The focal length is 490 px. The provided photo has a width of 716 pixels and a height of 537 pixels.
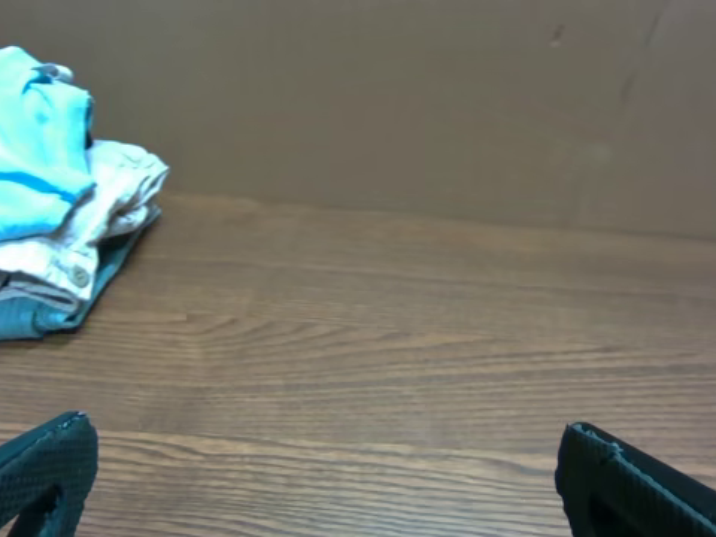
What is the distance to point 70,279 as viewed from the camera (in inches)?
12.87

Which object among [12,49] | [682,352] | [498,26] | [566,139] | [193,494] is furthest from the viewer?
[566,139]

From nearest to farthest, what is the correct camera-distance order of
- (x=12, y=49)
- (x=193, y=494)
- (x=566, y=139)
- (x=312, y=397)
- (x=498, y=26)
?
(x=193, y=494)
(x=312, y=397)
(x=12, y=49)
(x=498, y=26)
(x=566, y=139)

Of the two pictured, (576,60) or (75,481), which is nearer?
(75,481)

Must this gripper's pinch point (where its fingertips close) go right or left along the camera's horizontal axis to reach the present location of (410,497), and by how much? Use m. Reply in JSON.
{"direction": "right", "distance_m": 0.036}

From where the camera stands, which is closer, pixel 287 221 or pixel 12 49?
pixel 12 49

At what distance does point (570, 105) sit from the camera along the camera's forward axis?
56.7 centimetres

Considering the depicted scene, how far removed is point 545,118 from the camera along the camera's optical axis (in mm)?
574

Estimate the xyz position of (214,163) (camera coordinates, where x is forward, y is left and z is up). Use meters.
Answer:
(0.578, 0.175, 0.127)

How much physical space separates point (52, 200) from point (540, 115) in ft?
1.663

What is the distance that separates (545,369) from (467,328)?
2.73 inches

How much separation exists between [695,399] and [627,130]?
33.7 cm

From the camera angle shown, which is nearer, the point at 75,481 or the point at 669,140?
the point at 75,481

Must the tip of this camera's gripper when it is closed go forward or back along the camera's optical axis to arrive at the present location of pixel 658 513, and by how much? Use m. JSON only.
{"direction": "back", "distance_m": 0.025}

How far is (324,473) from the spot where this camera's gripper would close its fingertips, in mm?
206

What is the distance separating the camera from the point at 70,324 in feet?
1.102

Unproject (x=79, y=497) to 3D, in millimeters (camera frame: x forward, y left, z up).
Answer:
(88, 52, -43)

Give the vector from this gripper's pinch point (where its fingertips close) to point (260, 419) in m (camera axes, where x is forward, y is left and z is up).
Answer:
(0.214, 0.057, -0.064)

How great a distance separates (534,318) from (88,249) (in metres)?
0.384

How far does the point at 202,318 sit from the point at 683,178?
2.001 ft

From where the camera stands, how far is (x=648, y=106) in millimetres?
574

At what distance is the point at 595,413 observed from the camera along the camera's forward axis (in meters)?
0.357

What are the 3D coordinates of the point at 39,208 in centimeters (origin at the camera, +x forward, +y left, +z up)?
(31.2, 21.4, 4.1)

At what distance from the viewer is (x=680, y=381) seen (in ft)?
1.326

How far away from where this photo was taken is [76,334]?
352mm

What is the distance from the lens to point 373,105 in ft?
1.807

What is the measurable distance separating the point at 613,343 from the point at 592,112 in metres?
0.286
